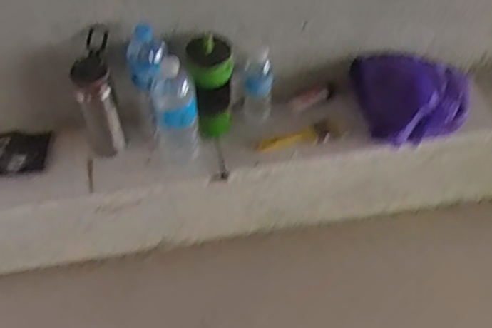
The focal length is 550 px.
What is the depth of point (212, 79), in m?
1.01
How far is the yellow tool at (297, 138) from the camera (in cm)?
112.3
